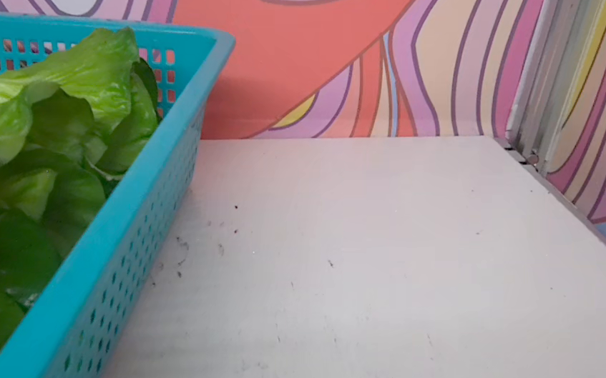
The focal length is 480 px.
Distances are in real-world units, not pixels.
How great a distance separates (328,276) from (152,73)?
180 millimetres

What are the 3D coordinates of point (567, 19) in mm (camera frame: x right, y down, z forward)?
(251, -150, 468)

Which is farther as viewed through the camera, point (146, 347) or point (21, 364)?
point (146, 347)

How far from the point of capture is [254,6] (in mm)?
448

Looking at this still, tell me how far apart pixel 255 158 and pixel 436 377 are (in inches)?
9.71

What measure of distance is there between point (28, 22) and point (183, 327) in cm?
25.9

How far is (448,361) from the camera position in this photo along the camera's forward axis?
9.80 inches

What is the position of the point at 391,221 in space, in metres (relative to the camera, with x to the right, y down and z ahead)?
(0.065, 0.023, 0.358)

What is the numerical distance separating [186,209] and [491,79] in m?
0.343

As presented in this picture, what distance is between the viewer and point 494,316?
27.9 centimetres

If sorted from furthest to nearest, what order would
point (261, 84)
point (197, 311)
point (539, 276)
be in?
point (261, 84) → point (539, 276) → point (197, 311)

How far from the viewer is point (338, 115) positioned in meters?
0.503

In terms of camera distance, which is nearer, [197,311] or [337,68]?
[197,311]

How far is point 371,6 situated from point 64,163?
326 millimetres

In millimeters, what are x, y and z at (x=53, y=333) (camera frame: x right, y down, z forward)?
(-63, 34, 119)

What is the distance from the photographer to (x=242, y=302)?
27.9 cm

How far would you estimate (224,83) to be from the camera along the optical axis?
1.563ft

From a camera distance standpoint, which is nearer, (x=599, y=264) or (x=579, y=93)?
(x=599, y=264)

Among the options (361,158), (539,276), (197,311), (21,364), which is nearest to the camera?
(21,364)

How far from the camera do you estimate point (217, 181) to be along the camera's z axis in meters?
0.395

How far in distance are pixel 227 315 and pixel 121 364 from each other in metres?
0.060

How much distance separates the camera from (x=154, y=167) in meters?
0.191

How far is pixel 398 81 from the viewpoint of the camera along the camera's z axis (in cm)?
49.6
